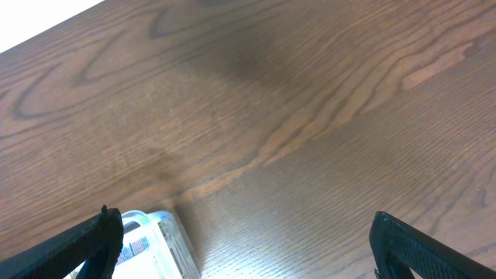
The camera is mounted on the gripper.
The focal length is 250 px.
Projected onto the approach axis, the distance from the fingertips to the container at <167, 240> comes to 13.7 cm.
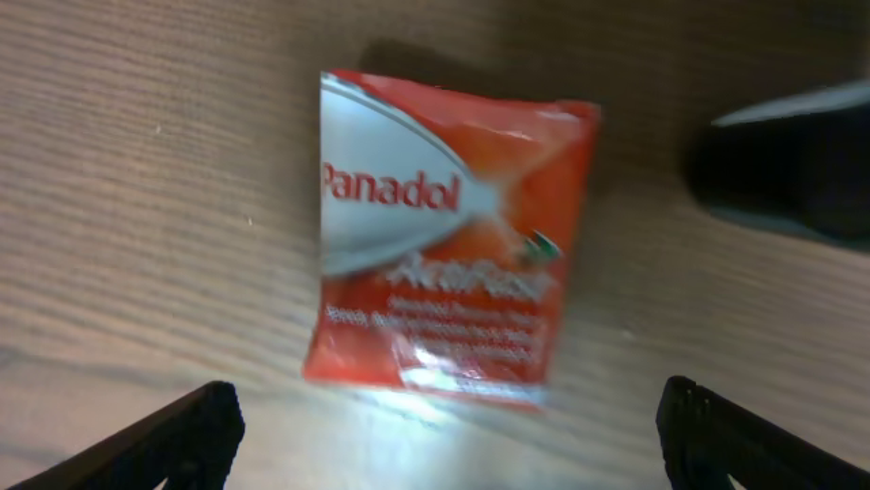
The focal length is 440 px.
Projected onto the approach axis, the distance from the fingertips to the red Panadol box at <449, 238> comes to 3.1 cm.
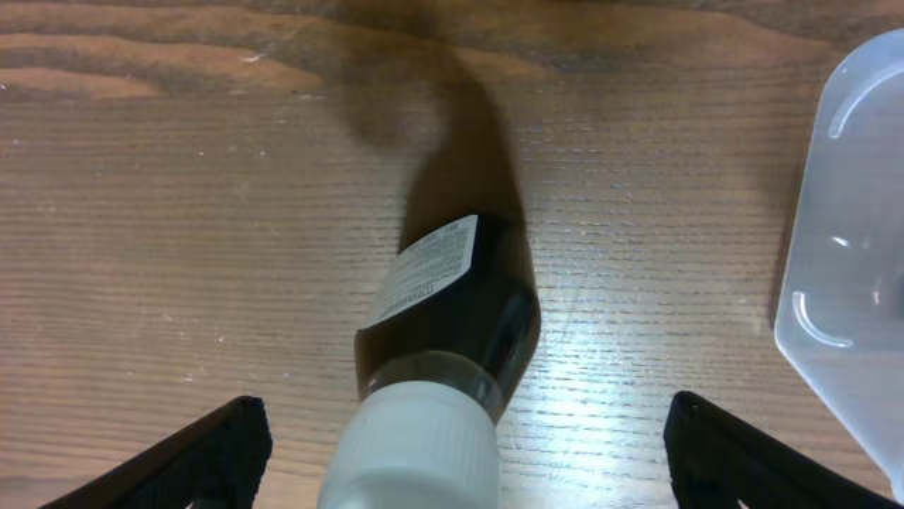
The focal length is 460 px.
Projected onto the approach axis, the distance from the fingertips to the small dark bottle at <452, 306> comes to 1.7 cm.
